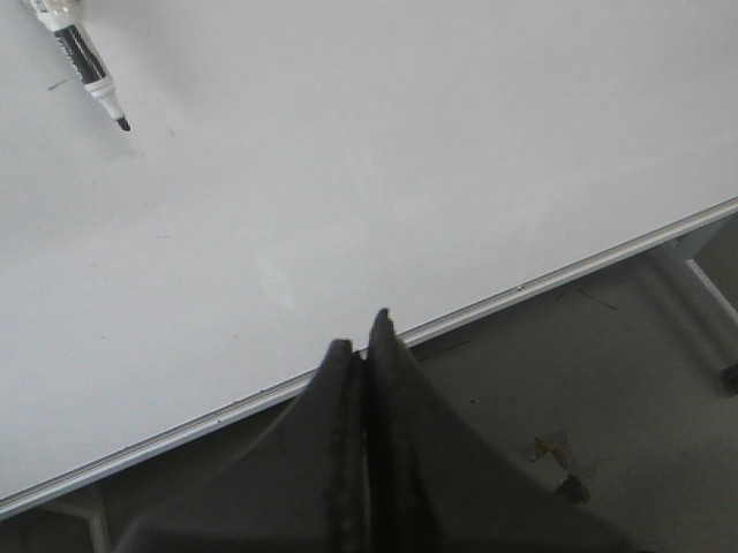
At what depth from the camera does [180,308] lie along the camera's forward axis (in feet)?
1.295

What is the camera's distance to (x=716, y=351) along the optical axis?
3.820 ft

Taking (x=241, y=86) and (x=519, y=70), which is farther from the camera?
(x=519, y=70)

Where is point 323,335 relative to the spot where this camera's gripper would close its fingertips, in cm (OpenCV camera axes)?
(-3.6, 3.3, 33.2)

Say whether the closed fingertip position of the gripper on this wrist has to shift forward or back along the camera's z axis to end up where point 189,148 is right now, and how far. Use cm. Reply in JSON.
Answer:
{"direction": "forward", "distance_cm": 23.3}

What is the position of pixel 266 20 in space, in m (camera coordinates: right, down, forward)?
(-0.060, -0.135, 0.332)

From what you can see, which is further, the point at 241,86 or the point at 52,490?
the point at 52,490

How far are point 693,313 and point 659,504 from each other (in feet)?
1.345

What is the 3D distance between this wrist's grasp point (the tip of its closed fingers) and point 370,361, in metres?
0.019

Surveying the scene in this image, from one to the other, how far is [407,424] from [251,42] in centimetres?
30.4

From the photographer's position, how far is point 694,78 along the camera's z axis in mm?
458

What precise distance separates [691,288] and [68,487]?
1.179m

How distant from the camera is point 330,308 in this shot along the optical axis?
43.9 centimetres

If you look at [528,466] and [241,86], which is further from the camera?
[528,466]

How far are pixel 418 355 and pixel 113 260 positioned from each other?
2.760ft

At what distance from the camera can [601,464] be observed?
3.416ft

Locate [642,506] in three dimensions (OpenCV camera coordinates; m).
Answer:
(0.478, 0.444, 1.004)

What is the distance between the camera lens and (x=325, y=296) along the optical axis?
43.3 cm

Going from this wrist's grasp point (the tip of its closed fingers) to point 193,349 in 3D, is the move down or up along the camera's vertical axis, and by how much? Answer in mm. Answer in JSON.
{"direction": "down", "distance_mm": 37}

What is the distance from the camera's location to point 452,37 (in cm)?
37.3

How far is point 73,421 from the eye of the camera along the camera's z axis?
406 mm

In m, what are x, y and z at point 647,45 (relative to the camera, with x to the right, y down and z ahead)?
(0.206, -0.154, 0.427)

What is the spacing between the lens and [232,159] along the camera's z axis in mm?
361

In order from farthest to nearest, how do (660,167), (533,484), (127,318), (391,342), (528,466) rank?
(528,466), (660,167), (127,318), (391,342), (533,484)

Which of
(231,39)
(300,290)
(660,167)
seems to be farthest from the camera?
(660,167)

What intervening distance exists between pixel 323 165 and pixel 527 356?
88.1 cm

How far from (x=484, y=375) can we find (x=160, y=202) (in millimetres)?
889
